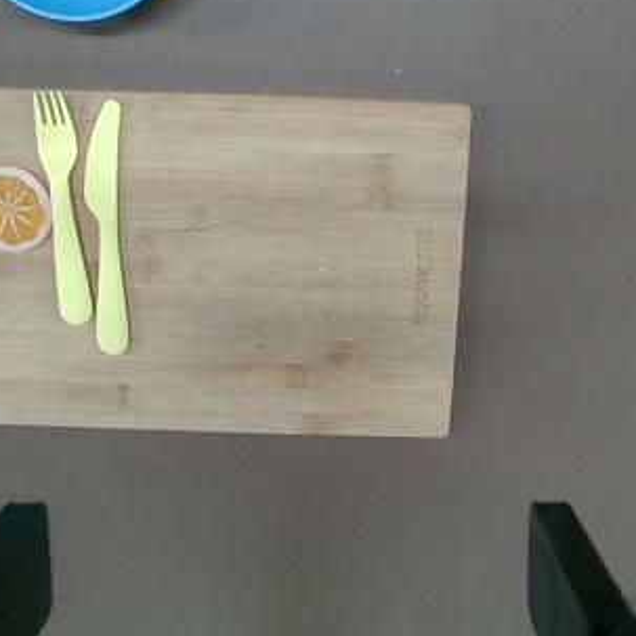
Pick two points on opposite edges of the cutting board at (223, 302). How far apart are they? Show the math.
True size ~ 23.3 cm
Edge pixels: (219, 429), (230, 98)
Apparent size = sqrt((230 - 219)**2 + (429 - 98)**2) = 331 px
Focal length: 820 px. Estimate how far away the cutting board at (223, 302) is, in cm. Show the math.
Distance from the camera = focal length * true size / apparent size = 820 * 23.3 / 331 = 57.7 cm
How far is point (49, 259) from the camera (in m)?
0.547
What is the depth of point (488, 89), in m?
0.541
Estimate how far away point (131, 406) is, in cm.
57.2
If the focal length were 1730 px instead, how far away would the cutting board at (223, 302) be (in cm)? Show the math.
Distance from the camera = focal length * true size / apparent size = 1730 * 23.3 / 331 = 121.8 cm
